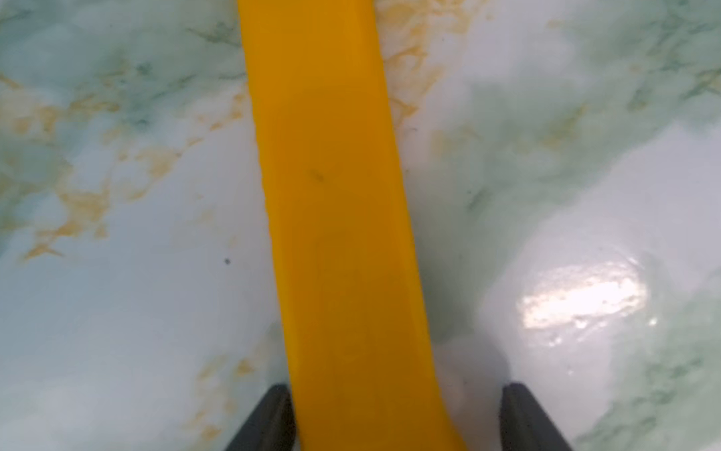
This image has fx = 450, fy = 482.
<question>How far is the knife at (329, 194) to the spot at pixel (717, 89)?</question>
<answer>Approx. 8 cm.</answer>
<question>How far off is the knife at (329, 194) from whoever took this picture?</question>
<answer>Approx. 8 cm.</answer>
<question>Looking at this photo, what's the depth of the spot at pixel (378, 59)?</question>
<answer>Approx. 8 cm.</answer>
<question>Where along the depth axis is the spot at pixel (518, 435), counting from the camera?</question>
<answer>Approx. 9 cm.</answer>
